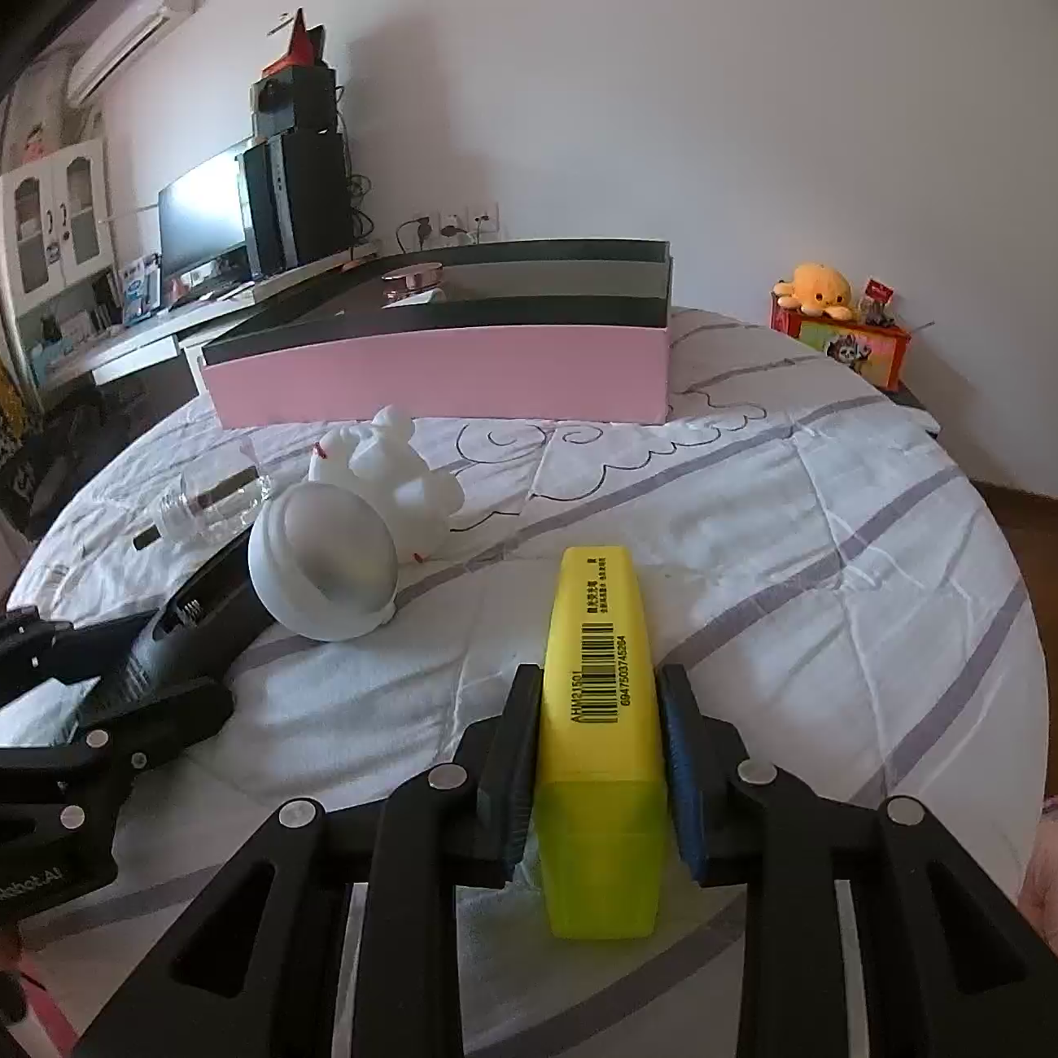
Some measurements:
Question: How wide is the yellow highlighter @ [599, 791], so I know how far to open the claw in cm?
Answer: 2.3

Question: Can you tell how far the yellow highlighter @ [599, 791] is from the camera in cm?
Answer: 8.2

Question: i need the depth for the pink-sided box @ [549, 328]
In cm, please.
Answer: 19.8

